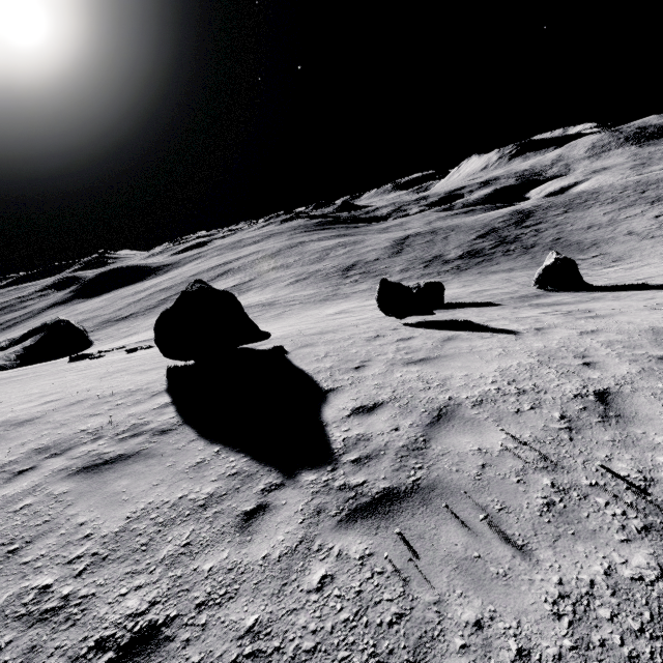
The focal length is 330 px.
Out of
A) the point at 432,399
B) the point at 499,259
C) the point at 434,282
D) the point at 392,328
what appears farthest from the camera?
the point at 499,259

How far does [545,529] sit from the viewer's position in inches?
112

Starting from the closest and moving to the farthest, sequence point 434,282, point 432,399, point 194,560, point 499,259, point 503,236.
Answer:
point 194,560 → point 432,399 → point 434,282 → point 499,259 → point 503,236

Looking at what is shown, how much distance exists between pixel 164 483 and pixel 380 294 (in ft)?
30.2

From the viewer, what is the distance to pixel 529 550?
8.84 feet

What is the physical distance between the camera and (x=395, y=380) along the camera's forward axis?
620cm

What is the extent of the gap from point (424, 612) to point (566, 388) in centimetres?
396

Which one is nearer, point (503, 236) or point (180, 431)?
point (180, 431)

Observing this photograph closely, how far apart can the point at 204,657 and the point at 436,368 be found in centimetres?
538

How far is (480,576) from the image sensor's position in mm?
2557

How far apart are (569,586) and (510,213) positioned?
64.0m

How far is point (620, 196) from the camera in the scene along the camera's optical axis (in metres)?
48.0

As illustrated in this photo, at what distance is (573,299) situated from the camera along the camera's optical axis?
556 inches

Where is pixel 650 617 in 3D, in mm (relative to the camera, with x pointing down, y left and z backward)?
(1872, -2081, -2166)

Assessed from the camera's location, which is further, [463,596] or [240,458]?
[240,458]

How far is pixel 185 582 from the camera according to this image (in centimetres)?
289

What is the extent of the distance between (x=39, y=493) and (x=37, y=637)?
7.82ft

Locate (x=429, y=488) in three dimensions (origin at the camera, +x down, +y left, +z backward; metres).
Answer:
(1.64, -1.02, -3.46)

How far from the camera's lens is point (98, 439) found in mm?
5699

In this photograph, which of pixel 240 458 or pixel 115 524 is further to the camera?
pixel 240 458

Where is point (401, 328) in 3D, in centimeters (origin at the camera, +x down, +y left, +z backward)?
(-9, -231, -1094)

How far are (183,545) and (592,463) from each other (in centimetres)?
425

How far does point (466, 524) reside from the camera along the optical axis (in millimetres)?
2994
